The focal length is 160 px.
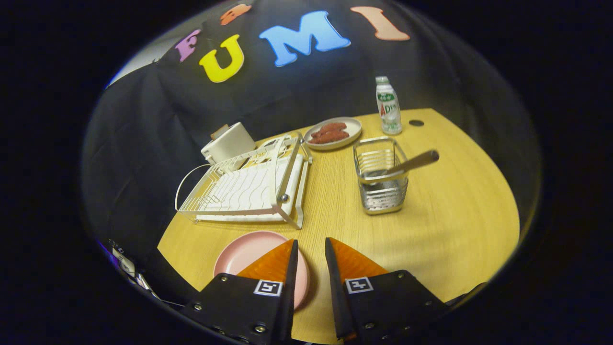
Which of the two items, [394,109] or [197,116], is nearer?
[394,109]

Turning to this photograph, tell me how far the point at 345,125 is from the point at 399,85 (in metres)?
0.34

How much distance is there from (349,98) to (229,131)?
522mm

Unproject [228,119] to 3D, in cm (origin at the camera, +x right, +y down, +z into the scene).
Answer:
(-45.8, -38.1, 72.8)

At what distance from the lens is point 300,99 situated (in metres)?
0.61

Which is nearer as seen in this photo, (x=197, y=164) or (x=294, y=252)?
(x=294, y=252)

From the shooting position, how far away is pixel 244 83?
1.882ft

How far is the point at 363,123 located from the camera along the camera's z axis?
1.803ft

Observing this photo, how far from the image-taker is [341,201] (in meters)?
0.29

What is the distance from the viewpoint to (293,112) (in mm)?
670

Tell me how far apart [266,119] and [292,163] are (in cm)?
54.0

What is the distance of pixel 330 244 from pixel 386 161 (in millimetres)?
218

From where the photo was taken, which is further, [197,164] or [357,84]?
[197,164]

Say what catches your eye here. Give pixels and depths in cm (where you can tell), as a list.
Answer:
- pink plate (244, 256): 24.6 cm
- empty dish rack (249, 186): 43.7 cm
- wooden table (454, 230)
- spoon (409, 164): 14.5 cm
- wire basket (381, 184)

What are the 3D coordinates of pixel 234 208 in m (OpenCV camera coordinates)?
(-0.207, 0.093, 0.385)

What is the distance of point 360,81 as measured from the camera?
19.52 inches

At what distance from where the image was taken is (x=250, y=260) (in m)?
0.24

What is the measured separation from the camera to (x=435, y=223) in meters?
0.17
